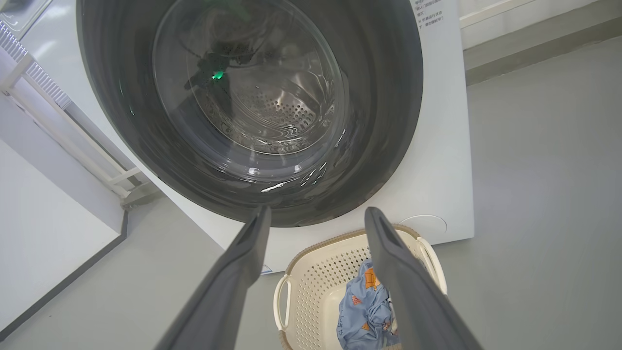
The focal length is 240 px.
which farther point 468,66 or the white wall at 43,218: white wall at 43,218
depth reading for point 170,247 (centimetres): 110.2
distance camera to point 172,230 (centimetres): 122.8
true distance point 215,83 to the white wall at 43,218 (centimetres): 152.2
